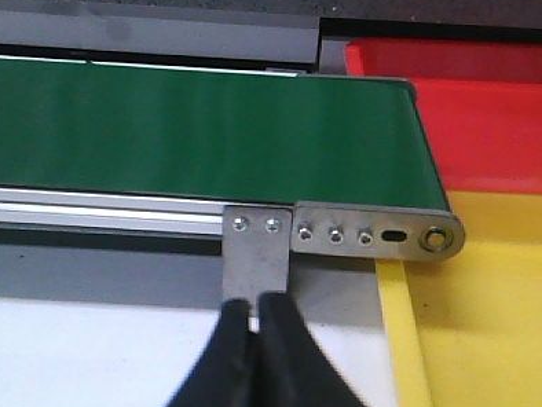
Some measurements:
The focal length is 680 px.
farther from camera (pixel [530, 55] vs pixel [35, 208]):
pixel [530, 55]
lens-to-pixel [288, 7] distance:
59 centimetres
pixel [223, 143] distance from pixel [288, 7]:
26 centimetres
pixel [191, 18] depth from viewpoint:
61 centimetres
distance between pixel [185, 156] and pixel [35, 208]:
8 centimetres
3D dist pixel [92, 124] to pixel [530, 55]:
42 centimetres
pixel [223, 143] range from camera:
37 centimetres
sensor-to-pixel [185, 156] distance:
35 centimetres
